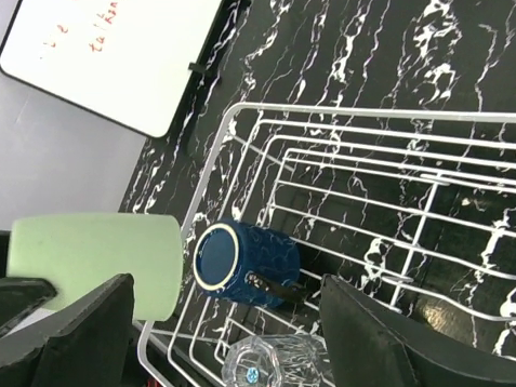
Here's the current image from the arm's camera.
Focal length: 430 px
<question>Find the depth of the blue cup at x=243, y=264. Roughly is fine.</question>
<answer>approx. 41 cm</answer>
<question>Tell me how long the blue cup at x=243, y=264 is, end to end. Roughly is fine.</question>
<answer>approx. 11 cm</answer>
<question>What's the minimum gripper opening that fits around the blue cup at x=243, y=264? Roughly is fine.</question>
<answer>approx. 8 cm</answer>
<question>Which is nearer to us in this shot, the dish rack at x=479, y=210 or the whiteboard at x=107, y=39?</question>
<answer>the dish rack</answer>
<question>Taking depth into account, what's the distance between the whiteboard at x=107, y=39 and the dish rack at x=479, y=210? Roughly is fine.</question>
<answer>approx. 61 cm</answer>
